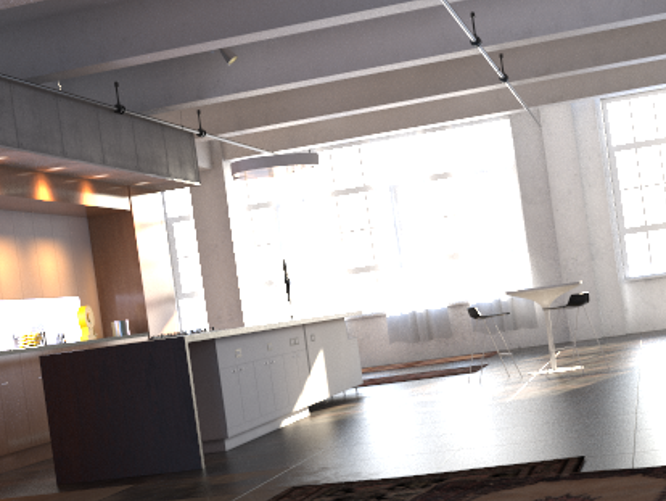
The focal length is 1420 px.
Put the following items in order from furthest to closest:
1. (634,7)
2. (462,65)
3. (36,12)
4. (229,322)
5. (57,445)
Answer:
1. (229,322)
2. (462,65)
3. (634,7)
4. (36,12)
5. (57,445)

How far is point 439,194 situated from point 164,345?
1395cm

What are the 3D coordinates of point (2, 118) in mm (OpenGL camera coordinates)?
(-2760, 1101, -11804)

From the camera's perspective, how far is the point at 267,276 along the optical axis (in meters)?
24.3

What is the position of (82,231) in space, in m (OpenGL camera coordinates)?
(-2.82, 0.22, -15.95)

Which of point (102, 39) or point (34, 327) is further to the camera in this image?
point (34, 327)

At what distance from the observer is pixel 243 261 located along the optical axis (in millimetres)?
21768

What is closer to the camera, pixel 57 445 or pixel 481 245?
pixel 57 445

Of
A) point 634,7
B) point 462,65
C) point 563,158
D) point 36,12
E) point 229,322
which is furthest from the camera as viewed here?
point 563,158

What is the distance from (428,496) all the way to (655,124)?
17184mm

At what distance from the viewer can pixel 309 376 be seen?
14162mm

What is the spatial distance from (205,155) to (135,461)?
11.4 meters

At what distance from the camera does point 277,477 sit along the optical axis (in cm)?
888

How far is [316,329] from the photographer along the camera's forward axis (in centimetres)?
1474

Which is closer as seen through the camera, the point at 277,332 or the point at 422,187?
the point at 277,332

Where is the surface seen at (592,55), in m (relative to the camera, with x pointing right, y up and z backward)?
(3.09, 2.32, -17.58)

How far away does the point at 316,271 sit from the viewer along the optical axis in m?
23.9

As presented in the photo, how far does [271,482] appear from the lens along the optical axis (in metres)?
8.66

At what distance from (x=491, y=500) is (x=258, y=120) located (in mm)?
12402

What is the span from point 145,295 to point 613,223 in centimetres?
975

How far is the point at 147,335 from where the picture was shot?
15896mm

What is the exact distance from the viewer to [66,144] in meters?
13.1

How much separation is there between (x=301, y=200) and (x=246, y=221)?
1.04m
